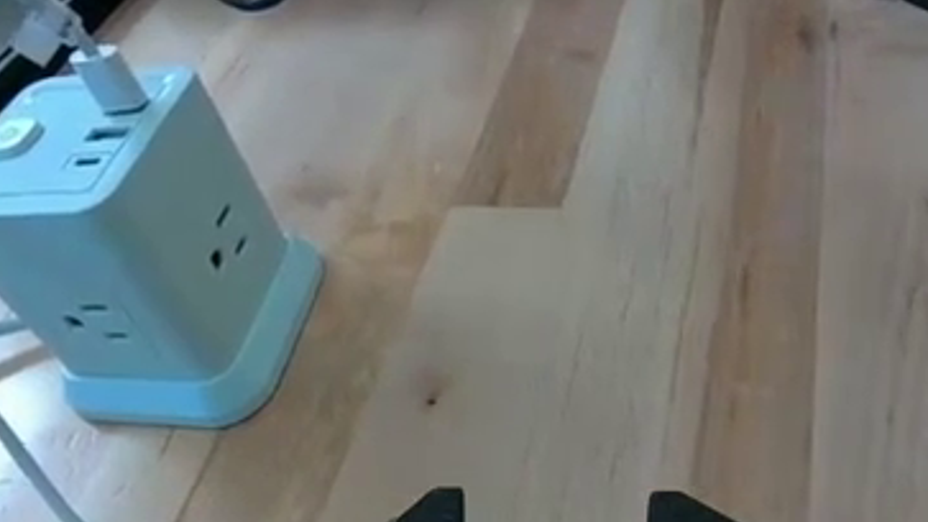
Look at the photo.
Q: will need to grip the small white adapter, how wide is it
(in centimetres)
A: 8.2 centimeters or so.
Q: Report the depth value at the small white adapter. (in centimetres)
A: I'd estimate 21.4 centimeters.
Q: Please tell me how long the small white adapter is. (in centimetres)
A: It's 11.9 centimeters long.
